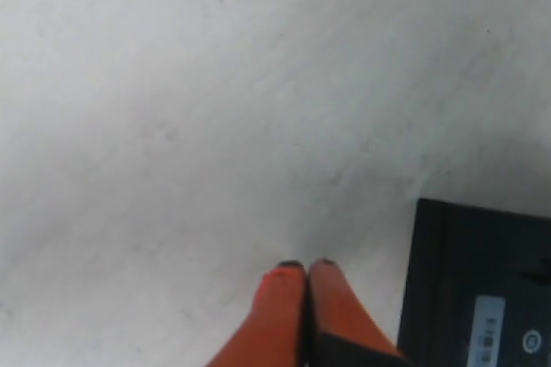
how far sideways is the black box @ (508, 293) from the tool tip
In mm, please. 50 mm right
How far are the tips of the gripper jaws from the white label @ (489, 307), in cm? 4.6 cm
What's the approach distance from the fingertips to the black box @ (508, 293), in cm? 1.0 cm
